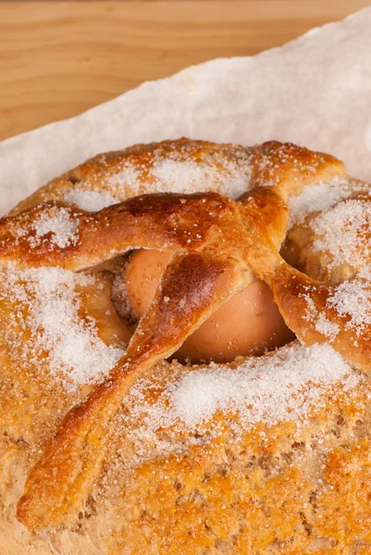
Q1. Between the point at <68, 129> and the brown egg at <225, 324>, what's closest to the camera?
A. the brown egg at <225, 324>
B. the point at <68, 129>
A1. A.

Q2. Depth of the point at <29, 437> from the viewer?
A. 6.3 inches
B. 13.8 inches
A2. B.

Q3. Does the point at <113, 375> sit beyond the 6 inches mark from the camera?
A. Yes
B. No
A3. A.

Q4. Estimate, in the real 3D scene, the distance from the brown egg at <225, 324> to the point at <29, 437>.
A. 2.8 inches
B. 4.3 inches
A4. A.

Q5. Along the viewing direction, how far away is the point at <198, 110>?
A. 18.9 inches
B. 12.5 inches
C. 5.5 inches
D. 8.3 inches
A5. A.

